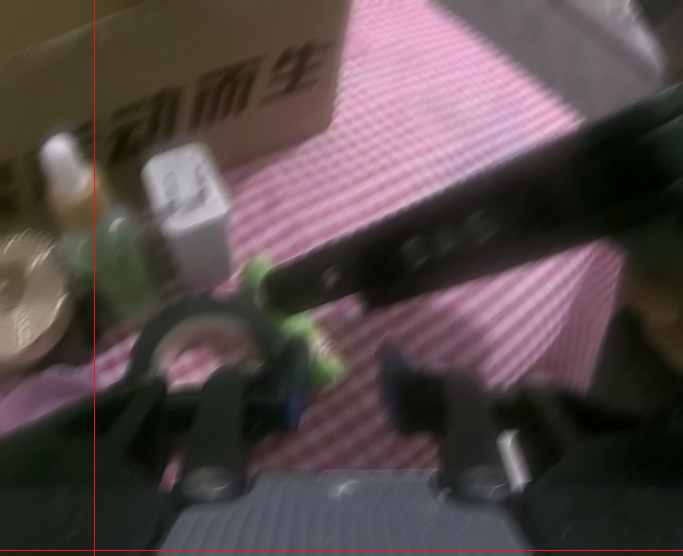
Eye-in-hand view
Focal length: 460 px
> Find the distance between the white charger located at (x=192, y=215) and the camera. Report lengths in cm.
17.1
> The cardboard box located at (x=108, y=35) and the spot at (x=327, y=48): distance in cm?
11.2
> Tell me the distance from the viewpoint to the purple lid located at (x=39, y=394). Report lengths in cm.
15.3
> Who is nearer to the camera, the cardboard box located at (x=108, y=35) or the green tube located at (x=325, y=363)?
cardboard box
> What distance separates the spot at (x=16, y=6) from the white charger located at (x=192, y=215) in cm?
26.2
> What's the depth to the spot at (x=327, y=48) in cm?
21.1
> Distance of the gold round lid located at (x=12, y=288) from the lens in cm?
14.8
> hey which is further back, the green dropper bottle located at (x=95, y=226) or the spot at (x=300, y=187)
spot at (x=300, y=187)
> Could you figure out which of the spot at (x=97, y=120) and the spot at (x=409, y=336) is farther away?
spot at (x=409, y=336)
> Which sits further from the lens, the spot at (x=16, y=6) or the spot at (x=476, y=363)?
spot at (x=16, y=6)
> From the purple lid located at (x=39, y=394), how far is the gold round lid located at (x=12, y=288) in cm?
4.3
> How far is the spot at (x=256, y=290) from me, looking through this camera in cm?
19.9
